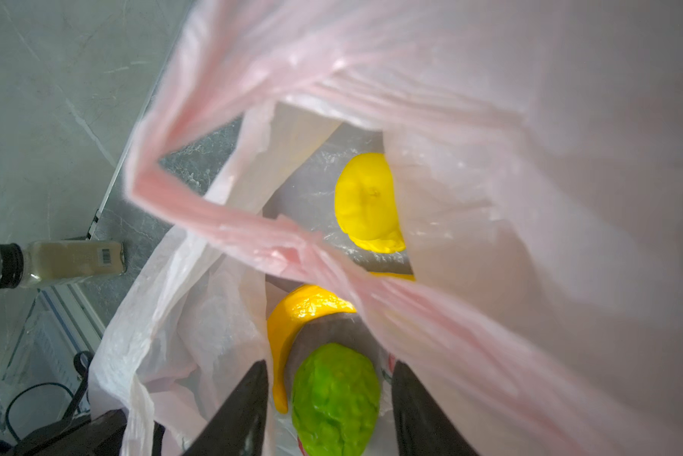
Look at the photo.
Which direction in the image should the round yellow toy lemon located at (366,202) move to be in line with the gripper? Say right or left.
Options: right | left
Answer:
left
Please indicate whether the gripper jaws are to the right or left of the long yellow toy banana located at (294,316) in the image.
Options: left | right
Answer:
right
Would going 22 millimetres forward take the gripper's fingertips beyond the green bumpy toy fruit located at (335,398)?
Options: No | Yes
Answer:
No
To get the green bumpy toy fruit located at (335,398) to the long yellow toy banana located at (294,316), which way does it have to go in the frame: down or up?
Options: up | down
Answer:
up
